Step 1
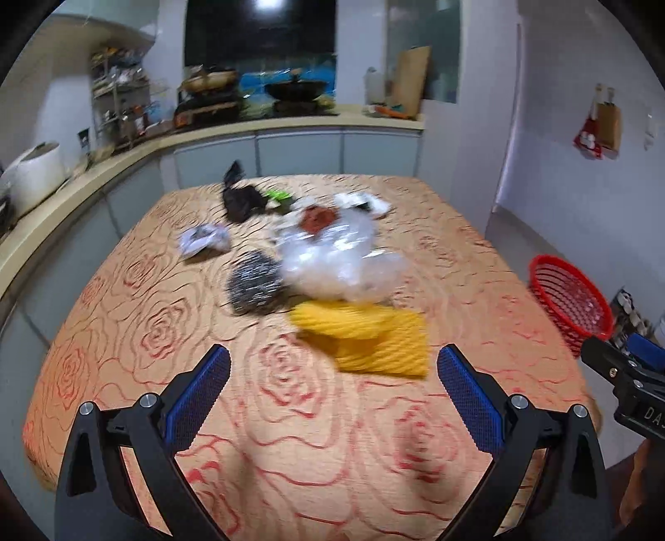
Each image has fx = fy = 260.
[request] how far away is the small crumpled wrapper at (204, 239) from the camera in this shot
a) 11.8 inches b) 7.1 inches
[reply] a
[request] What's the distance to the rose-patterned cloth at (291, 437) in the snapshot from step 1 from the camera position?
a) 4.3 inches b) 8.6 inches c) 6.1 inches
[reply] c
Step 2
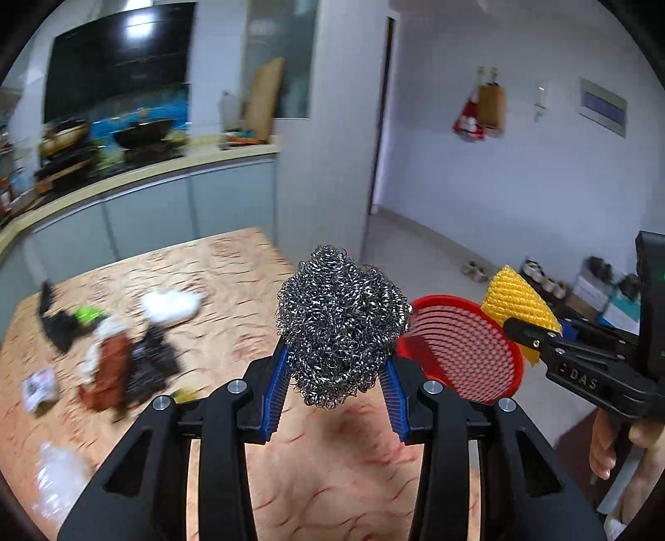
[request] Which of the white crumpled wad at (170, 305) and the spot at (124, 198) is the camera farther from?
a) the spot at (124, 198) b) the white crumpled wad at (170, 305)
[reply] a
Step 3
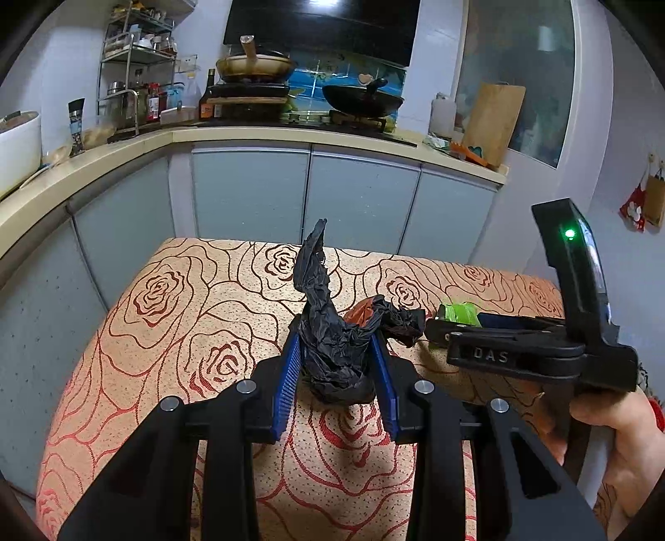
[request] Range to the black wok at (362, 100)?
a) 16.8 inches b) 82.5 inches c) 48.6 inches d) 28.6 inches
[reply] d
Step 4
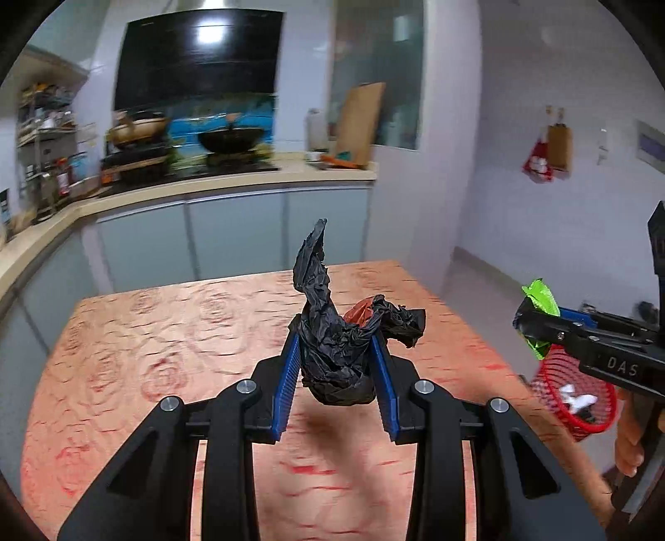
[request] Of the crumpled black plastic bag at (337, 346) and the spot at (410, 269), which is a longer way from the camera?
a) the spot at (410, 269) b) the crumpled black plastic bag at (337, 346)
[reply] a
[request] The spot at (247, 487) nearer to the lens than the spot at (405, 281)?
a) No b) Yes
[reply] b
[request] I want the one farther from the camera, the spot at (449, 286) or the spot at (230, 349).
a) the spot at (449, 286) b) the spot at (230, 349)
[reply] a
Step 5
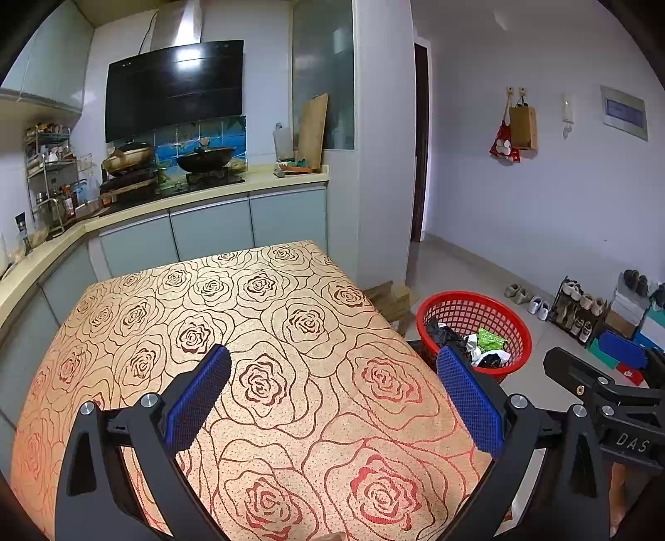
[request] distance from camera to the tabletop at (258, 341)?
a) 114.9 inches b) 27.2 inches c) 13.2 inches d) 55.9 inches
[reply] c
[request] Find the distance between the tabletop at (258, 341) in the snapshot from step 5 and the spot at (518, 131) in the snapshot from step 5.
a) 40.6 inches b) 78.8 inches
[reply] b
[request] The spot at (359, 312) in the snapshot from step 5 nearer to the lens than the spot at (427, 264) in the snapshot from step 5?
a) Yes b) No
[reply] a
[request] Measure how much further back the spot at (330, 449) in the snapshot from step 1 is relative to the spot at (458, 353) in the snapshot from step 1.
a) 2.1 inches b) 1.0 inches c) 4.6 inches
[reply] a
